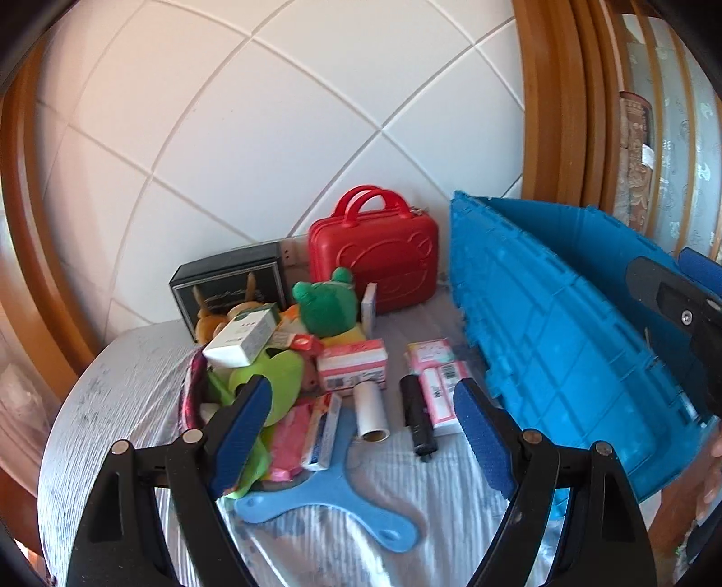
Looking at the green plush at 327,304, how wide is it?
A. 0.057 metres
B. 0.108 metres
B.
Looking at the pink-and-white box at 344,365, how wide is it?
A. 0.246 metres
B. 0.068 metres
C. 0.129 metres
B.
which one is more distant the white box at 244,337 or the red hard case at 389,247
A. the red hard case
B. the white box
A.
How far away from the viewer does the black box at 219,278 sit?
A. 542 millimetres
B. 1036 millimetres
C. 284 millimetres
A.
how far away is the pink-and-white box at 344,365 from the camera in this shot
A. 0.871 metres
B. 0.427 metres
B.
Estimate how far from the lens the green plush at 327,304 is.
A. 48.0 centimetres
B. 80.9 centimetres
A.
